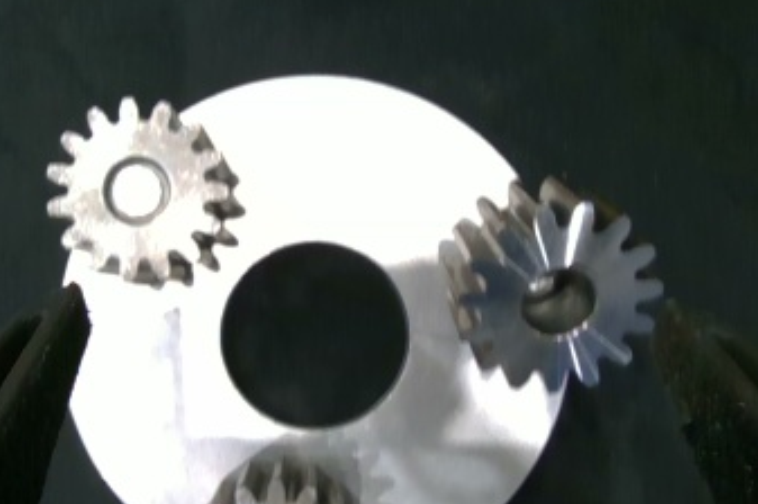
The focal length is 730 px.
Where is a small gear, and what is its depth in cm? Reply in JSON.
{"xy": [552, 291], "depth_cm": 15.4}
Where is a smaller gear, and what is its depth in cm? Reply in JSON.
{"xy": [147, 205], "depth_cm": 16.7}
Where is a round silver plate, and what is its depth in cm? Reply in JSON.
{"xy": [363, 169], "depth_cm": 19.4}
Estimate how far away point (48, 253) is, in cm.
20.0
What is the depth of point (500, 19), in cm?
19.9
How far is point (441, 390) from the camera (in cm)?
19.7
